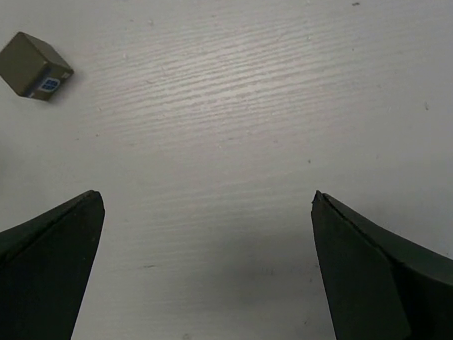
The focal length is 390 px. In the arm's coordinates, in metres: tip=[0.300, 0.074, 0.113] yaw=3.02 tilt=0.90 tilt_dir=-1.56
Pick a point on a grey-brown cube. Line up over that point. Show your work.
Grey-brown cube: pixel (28, 63)
Where the gripper would land: (238, 186)
Offset right in the image ~ -0.124 m
Offset up in the image ~ 0.075 m
Image right, in the arm's axes = (cos(yaw), sin(yaw)) = (cos(3.02), sin(3.02)) = (-0.993, 0.121)
Image up, in the arm's axes = (-sin(yaw), cos(yaw)) = (-0.121, -0.993)
Move = offset right * image right + offset up * image up = -0.124 * (-0.993, 0.121) + 0.075 * (-0.121, -0.993) = (0.114, -0.089) m
New position = tip + move = (0.300, 0.074) + (0.114, -0.089) = (0.414, -0.015) m
Length of the move = sqrt(0.114**2 + (-0.089)**2) = 0.145 m
Lined up to begin with (within 0.02 m)? 0.145 >= 0.02, so no
